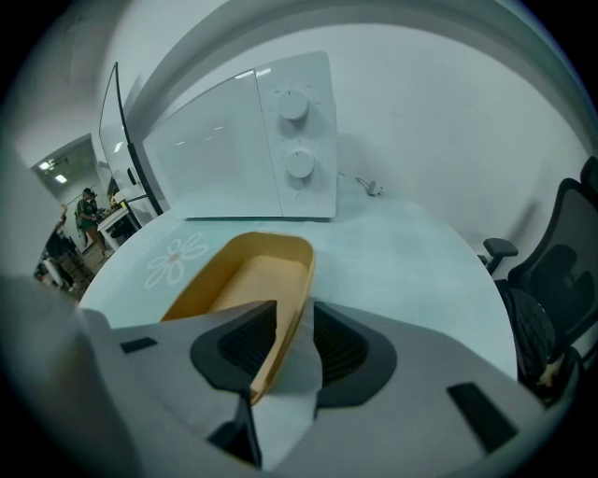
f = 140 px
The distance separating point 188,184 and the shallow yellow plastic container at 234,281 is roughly 25.7 centimeters.
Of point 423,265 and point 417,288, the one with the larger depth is point 423,265.
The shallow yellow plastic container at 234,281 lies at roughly 17.1 centimeters from the camera.
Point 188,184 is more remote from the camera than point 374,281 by 11.0 centimeters.
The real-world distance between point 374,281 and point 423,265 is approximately 8.0 centimeters.
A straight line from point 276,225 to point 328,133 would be 17.8 centimeters long.
